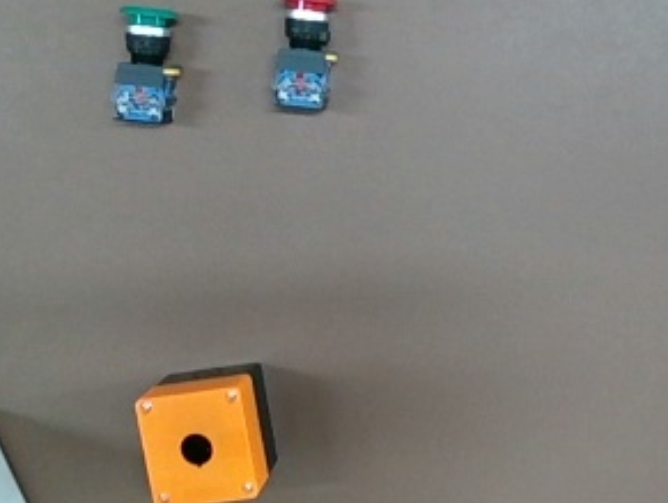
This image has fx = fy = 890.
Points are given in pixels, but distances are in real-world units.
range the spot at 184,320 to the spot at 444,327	18.9 cm.
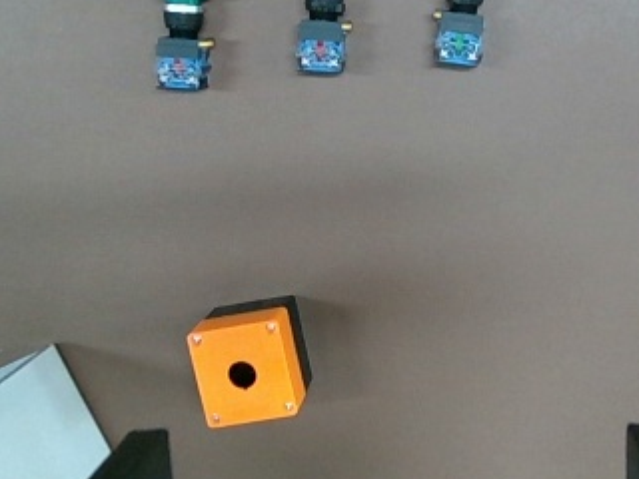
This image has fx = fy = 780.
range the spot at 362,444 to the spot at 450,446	7.6 cm.
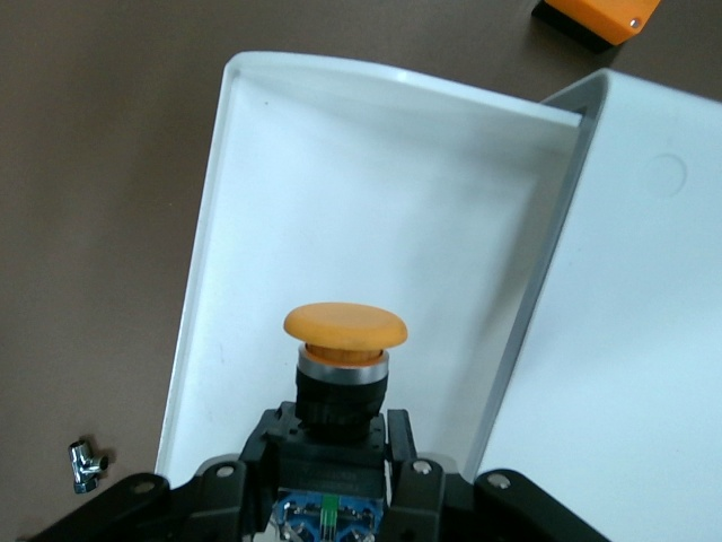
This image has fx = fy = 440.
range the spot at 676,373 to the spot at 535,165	11.6 cm.
